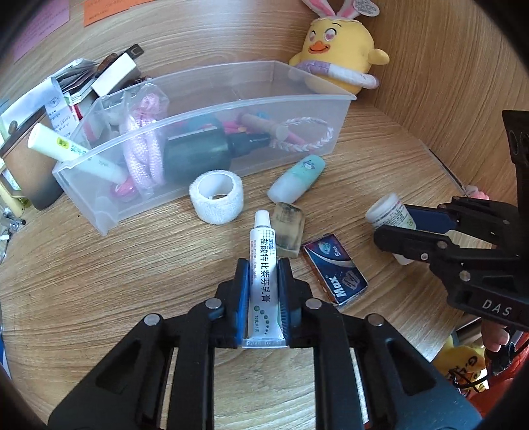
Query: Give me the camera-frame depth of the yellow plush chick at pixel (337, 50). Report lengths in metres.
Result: It's 0.238 m away.
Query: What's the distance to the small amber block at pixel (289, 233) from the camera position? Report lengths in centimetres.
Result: I'd say 13.8 cm.
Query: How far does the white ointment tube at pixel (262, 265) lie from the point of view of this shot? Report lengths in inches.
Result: The white ointment tube at pixel (262, 265) sits about 4.4 in away.
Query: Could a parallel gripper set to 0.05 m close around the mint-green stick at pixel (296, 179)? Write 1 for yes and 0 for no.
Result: 1
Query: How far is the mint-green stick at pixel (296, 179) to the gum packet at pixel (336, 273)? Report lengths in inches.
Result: The distance is about 3.3 in.
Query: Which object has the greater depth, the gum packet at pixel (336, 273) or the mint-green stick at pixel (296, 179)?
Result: The mint-green stick is more distant.
